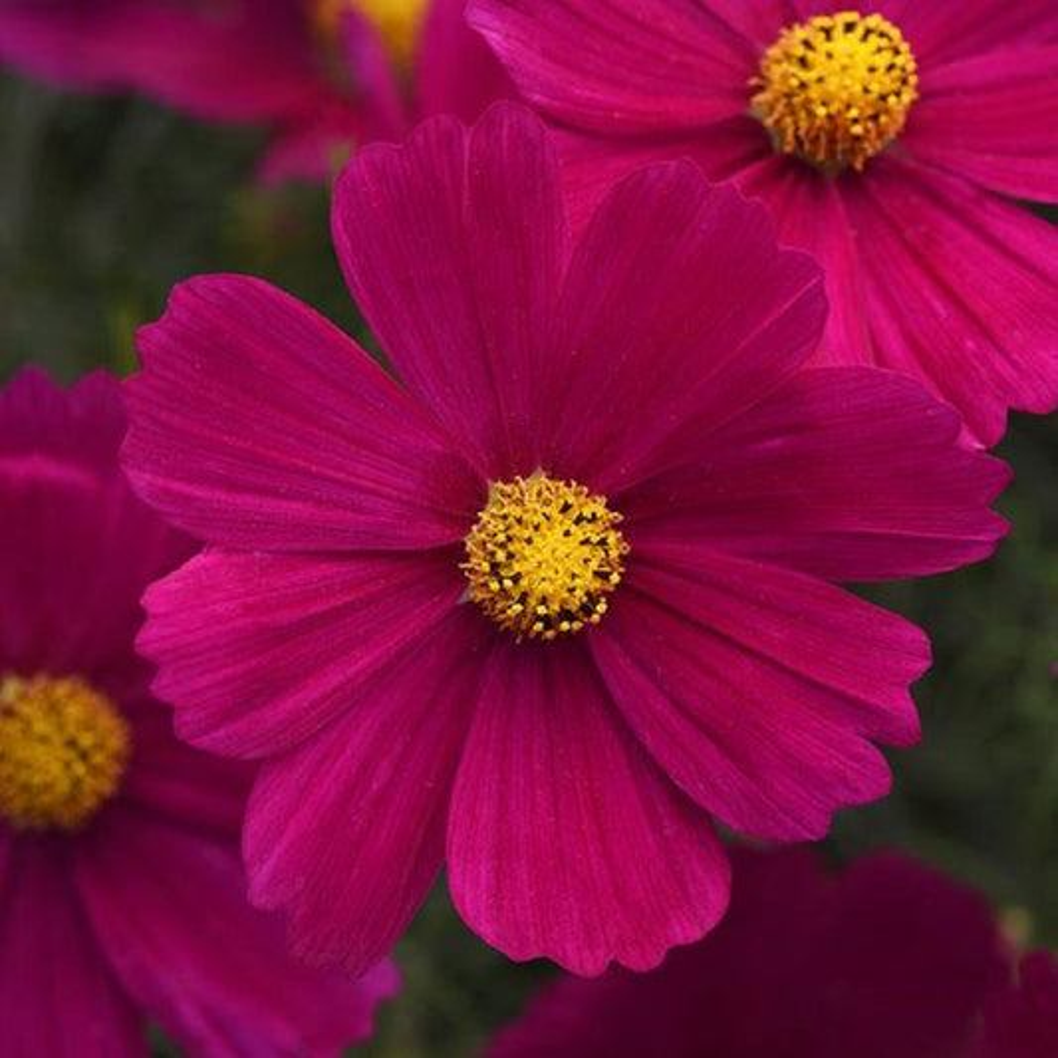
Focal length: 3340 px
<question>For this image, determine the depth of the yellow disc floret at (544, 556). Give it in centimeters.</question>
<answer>29</answer>
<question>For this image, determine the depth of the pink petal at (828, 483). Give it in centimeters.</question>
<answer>29</answer>
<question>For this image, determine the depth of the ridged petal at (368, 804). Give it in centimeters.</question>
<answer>29</answer>
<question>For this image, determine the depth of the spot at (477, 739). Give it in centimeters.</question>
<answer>29</answer>
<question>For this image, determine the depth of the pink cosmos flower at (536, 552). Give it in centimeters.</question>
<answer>29</answer>
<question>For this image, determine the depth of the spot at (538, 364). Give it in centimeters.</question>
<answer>29</answer>
